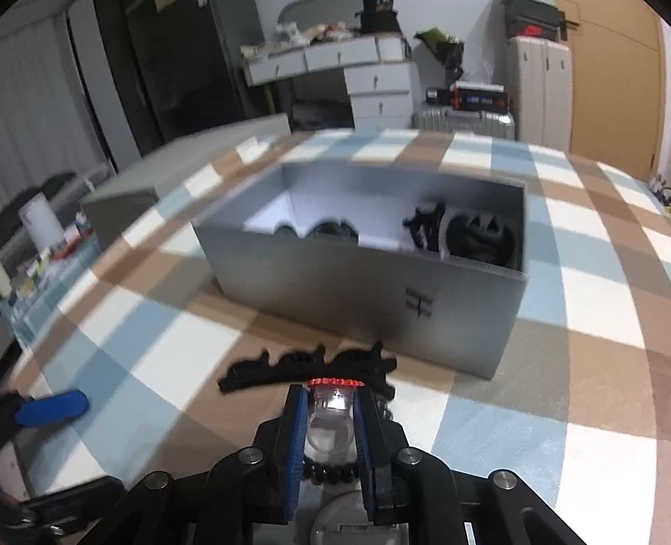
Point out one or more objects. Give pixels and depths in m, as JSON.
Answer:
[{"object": "black spiky headband", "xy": [307, 365], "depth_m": 0.148}, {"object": "open grey box", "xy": [373, 286], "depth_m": 0.136}]

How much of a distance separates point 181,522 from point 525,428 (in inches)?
5.48

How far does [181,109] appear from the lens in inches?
73.94

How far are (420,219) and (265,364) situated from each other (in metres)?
0.13

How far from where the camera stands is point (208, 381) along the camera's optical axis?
0.531 feet

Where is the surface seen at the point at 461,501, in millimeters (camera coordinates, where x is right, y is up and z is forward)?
(32, -55, 58)

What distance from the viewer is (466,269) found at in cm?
10.7

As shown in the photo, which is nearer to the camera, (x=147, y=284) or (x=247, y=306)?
(x=247, y=306)

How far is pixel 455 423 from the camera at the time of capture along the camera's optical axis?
121 millimetres

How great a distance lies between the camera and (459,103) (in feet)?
3.79

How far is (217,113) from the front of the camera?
5.924ft

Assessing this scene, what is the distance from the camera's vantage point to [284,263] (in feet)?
0.51

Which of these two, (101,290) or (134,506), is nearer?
(134,506)

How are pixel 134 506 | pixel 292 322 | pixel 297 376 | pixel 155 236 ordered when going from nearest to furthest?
pixel 134 506
pixel 297 376
pixel 292 322
pixel 155 236

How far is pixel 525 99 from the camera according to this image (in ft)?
3.69

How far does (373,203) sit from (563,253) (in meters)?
0.16

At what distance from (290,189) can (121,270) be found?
223 mm

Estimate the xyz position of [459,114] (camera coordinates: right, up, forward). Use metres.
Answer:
(0.529, 0.702, 1.163)
